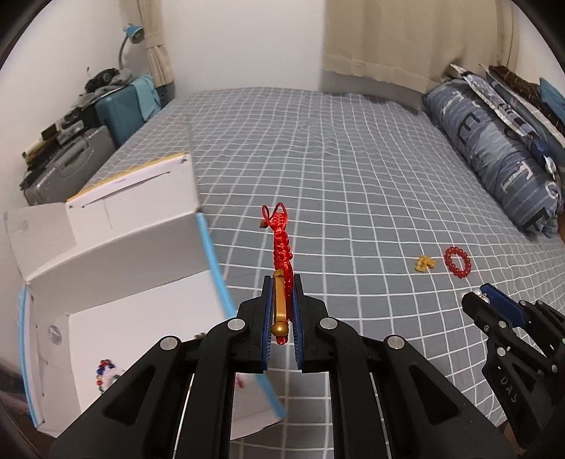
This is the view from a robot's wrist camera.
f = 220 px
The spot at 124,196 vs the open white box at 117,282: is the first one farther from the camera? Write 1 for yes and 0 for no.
1

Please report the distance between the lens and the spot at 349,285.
30.4 cm

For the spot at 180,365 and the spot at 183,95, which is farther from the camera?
the spot at 183,95

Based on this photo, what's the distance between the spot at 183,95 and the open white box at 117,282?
118.7 cm

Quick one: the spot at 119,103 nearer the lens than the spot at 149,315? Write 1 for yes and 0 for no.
0

